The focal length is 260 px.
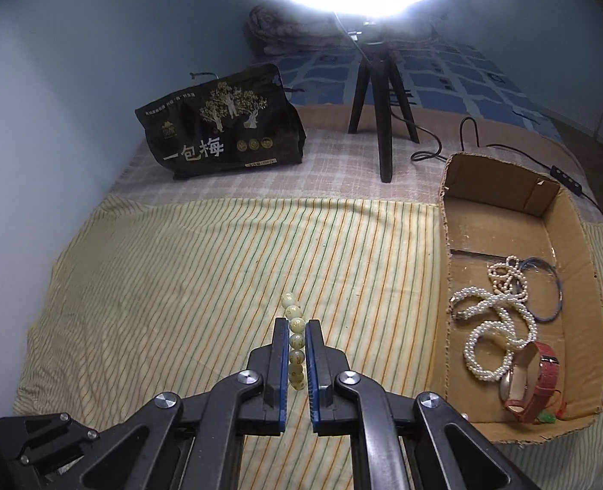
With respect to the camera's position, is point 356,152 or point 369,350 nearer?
point 369,350

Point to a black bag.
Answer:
(222,139)

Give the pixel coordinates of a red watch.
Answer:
[535, 379]

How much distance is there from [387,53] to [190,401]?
36.0 cm

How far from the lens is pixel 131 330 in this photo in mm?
257

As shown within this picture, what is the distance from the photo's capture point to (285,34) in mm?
796

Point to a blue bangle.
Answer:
(552, 289)

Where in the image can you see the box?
(582, 267)

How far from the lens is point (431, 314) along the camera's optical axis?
0.212 metres

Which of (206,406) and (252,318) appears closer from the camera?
(206,406)

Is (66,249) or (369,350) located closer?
(369,350)

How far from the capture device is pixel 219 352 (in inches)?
9.03

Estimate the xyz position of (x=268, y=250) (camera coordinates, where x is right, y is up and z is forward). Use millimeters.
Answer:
(-36, -6, 288)

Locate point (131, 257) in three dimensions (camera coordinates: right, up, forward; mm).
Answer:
(-244, -16, 324)

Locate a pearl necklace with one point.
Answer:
(501,328)

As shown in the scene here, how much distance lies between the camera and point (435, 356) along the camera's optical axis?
0.599ft

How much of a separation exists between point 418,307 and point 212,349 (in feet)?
0.649

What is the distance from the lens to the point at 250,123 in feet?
1.076

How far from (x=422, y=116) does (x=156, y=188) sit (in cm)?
49.7

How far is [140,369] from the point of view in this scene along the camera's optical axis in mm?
226

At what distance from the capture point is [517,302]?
0.611 feet

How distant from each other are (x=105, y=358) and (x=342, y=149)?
17.21 inches

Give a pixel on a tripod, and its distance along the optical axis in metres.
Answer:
(380, 100), 0.277 metres
